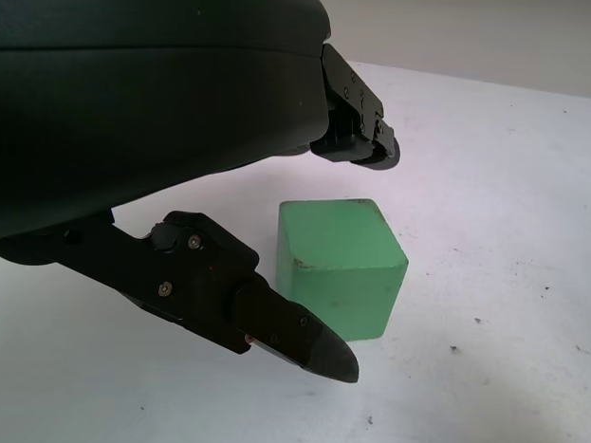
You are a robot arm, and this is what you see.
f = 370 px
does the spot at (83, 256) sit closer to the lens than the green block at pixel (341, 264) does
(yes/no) Yes
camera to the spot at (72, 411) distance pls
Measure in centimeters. 14.3 centimeters
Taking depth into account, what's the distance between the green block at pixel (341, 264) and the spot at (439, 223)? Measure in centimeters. 13.7 centimeters
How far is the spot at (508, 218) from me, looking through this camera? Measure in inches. 10.1 inches
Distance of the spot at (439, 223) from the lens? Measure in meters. 0.248 meters
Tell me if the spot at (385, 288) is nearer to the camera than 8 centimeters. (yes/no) No
